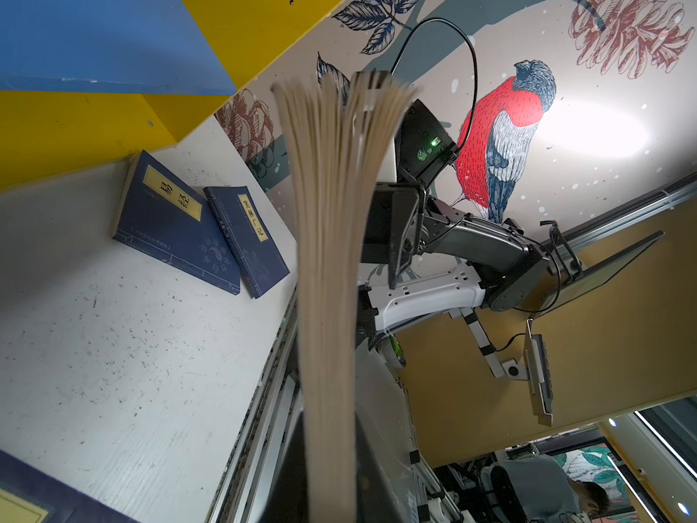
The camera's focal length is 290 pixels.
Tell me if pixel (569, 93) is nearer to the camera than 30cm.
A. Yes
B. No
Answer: B. No
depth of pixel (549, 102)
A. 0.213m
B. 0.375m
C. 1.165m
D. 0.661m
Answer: D. 0.661m
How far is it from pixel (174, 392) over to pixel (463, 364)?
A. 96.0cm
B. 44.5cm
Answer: A. 96.0cm
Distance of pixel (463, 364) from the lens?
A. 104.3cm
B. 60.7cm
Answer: A. 104.3cm
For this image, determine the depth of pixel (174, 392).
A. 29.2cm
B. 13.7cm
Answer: A. 29.2cm
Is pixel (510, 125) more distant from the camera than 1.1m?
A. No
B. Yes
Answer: A. No
